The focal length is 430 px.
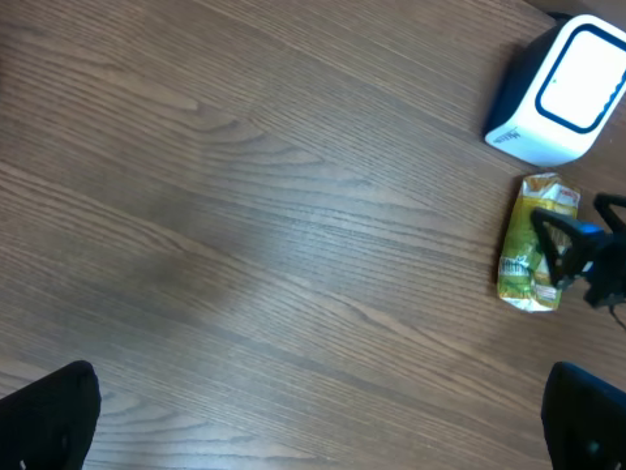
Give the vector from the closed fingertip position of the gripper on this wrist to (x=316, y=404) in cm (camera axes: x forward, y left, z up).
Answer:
(33.7, -0.4, -13.9)

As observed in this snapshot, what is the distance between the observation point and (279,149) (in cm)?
41.8

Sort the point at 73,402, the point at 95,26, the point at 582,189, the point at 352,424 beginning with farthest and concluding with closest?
1. the point at 582,189
2. the point at 352,424
3. the point at 95,26
4. the point at 73,402

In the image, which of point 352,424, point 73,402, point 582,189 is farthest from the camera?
point 582,189

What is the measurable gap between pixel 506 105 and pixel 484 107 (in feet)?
0.101

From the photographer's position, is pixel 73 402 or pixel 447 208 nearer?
pixel 73 402

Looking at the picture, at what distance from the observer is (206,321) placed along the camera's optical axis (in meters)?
0.410

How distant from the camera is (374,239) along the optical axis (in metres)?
0.438

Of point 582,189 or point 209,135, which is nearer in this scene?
point 209,135

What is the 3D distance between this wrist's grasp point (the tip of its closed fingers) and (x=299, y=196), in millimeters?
336

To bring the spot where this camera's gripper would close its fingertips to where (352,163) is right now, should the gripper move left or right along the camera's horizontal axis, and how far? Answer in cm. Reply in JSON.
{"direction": "right", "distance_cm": 4.1}

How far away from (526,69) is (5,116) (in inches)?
19.37

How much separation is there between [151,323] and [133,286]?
39 millimetres

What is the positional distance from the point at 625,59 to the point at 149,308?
1.645 feet

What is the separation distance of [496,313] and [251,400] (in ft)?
0.917

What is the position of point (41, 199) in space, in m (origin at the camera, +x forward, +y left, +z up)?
(0.381, 0.246, 0.032)

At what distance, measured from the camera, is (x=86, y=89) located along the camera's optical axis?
1.262 feet

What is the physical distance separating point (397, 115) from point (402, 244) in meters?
0.134

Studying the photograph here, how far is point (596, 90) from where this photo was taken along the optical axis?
394 mm

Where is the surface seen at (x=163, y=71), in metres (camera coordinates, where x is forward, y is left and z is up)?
(0.396, 0.140, 0.153)

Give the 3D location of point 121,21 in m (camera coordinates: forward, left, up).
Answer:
(0.389, 0.176, 0.197)

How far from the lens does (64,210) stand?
0.384m

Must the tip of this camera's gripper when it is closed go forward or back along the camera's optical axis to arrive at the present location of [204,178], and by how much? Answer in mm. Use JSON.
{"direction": "forward", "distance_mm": 311}

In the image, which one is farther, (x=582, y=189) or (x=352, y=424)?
(x=582, y=189)

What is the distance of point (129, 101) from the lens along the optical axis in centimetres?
39.2

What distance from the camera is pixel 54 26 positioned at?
1.241 ft

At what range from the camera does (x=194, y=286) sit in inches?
16.02
